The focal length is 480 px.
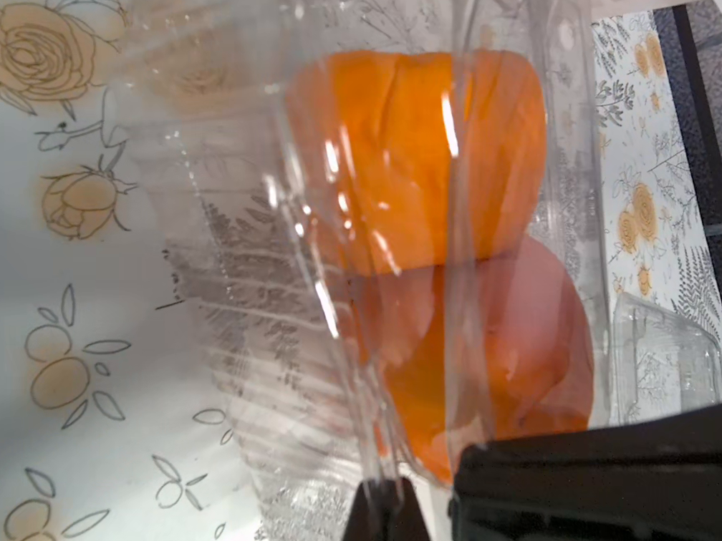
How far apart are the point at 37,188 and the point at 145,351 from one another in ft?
0.164

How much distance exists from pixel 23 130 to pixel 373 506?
12.3 centimetres

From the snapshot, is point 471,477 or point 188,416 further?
point 188,416

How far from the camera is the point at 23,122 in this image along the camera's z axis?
12.8cm

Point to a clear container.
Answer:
[249, 318]

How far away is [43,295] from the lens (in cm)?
12.8

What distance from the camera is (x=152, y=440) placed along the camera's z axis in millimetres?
142

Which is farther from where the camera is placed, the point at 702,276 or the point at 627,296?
the point at 702,276

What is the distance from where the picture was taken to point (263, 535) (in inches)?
6.30

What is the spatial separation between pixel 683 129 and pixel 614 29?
0.198 meters

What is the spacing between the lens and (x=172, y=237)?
0.145m

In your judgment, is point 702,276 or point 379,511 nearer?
point 379,511

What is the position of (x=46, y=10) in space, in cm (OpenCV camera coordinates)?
(-8.8, -6.9, 13.3)

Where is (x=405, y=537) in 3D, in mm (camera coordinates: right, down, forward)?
(7, 39, 80)

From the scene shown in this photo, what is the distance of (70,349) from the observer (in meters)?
0.131

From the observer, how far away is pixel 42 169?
0.426 feet

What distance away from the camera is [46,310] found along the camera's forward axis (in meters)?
0.129
